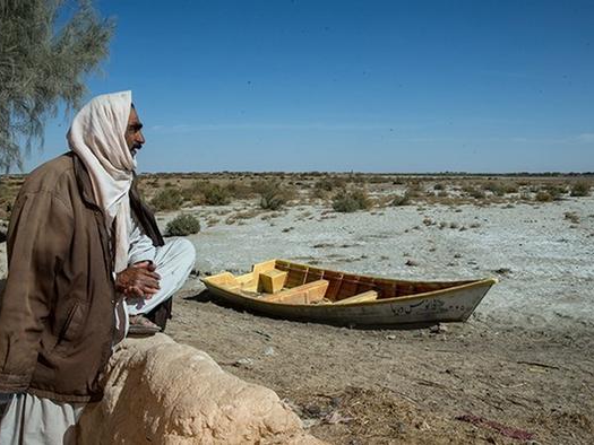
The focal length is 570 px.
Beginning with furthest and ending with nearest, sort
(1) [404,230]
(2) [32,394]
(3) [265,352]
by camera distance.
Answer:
(1) [404,230], (3) [265,352], (2) [32,394]

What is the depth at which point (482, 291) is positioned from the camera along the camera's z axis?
23.4ft

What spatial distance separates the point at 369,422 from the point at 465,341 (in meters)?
4.17

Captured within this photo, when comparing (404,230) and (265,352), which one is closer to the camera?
(265,352)

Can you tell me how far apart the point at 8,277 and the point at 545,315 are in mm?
7715

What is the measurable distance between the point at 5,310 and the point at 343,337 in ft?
18.4

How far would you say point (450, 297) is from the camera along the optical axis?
7.31 meters

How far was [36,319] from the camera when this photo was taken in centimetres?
219

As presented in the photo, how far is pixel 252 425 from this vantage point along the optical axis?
1.94m

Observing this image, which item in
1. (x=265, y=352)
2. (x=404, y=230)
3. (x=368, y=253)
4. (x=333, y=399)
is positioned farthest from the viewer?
(x=404, y=230)

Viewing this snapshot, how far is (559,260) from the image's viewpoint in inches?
470

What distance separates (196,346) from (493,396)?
292 centimetres

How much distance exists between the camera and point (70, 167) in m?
2.28

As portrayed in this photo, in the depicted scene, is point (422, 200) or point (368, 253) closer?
point (368, 253)

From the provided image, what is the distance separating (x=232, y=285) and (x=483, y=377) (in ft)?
16.1

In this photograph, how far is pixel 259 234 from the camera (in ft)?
55.3

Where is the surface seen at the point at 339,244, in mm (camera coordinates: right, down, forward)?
(1128, 577, 14939)

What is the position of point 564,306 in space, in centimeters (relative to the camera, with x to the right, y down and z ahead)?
(409, 129, 858)

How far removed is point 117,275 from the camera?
8.21 ft

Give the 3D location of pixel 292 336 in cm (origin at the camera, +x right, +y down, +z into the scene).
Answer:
(-5, 144, 724)

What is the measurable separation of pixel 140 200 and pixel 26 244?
0.73m

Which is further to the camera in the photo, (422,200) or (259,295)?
(422,200)

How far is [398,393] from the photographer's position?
4846 millimetres
